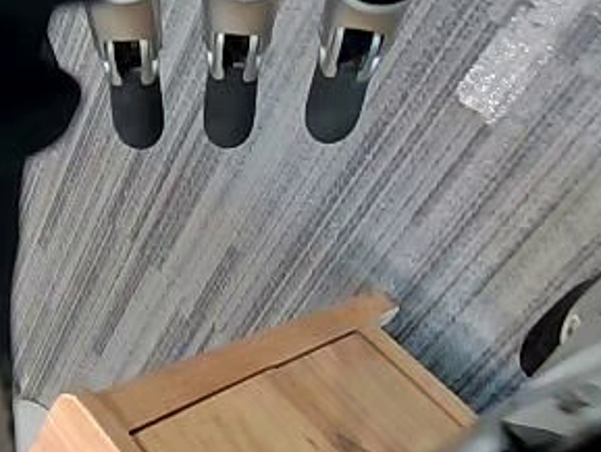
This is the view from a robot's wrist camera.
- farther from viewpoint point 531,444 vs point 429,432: point 429,432
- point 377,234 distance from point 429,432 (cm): 22.9
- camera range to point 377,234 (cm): 68.4
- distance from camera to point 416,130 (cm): 66.2
